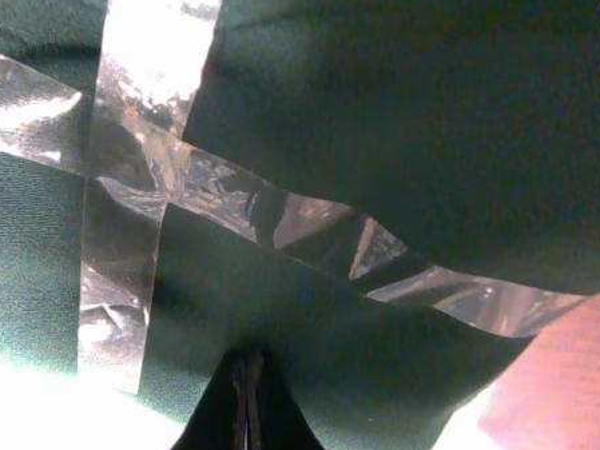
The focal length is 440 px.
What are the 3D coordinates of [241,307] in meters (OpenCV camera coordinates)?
(-0.015, 0.020, 0.105)

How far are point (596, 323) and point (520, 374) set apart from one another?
2.6 centimetres

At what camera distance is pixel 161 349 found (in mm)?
105

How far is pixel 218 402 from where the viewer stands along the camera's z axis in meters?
0.07

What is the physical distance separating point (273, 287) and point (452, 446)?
0.09 meters

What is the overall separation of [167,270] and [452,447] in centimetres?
10.9

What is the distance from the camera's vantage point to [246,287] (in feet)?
0.34

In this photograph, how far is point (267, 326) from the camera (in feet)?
0.36

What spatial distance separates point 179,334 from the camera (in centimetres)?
10.5

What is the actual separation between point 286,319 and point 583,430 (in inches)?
4.43

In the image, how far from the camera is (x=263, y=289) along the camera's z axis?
104mm

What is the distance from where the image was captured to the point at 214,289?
102 millimetres

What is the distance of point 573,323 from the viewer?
0.14m

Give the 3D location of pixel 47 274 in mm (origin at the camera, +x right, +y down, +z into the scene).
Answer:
(-58, 11, 93)

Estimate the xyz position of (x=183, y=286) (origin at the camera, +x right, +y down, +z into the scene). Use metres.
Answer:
(-0.028, 0.015, 0.100)

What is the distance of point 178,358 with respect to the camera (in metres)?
0.11
